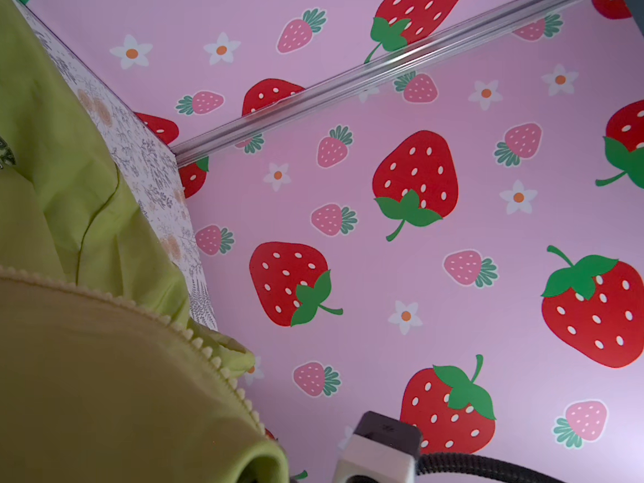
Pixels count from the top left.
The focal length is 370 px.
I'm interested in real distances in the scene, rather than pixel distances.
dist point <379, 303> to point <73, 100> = 58.7 cm
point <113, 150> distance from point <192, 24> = 21.5 cm
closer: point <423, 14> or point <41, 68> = point <41, 68>
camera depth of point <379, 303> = 74.2 cm
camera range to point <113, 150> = 51.6 cm
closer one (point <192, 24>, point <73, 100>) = point <73, 100>
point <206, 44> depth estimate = 61.3 cm
